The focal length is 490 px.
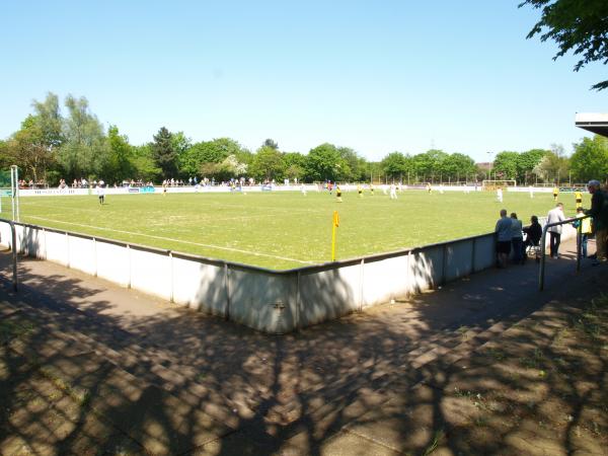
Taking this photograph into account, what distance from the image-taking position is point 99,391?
16.4ft

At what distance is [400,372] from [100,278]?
9.16m

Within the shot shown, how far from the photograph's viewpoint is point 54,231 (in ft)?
47.6

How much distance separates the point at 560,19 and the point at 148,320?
820 centimetres

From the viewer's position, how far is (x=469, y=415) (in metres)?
4.14

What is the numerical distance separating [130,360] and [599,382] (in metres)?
5.28

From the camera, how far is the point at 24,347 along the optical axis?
627 centimetres

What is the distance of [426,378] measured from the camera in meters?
5.05

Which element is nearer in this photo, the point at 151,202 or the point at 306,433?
the point at 306,433

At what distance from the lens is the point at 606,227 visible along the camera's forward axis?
9.98 metres

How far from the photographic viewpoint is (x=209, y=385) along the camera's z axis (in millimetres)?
5996

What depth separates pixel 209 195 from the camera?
202 feet

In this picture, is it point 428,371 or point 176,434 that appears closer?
point 176,434

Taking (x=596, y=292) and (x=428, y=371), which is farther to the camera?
(x=596, y=292)

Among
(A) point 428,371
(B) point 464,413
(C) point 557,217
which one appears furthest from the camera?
(C) point 557,217

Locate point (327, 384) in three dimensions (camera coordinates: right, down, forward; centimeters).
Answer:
(29, 194, 609)

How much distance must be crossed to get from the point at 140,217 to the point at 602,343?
2582 cm

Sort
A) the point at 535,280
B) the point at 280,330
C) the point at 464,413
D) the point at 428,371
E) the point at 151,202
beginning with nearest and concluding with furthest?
the point at 464,413, the point at 428,371, the point at 280,330, the point at 535,280, the point at 151,202

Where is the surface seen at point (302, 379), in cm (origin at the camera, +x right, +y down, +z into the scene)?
(-2, 194, 630)

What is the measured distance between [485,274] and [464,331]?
245 inches

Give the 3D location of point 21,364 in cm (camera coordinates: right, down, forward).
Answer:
(-331, 160, 577)

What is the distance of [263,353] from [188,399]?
90.8 inches

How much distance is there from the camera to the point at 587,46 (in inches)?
338
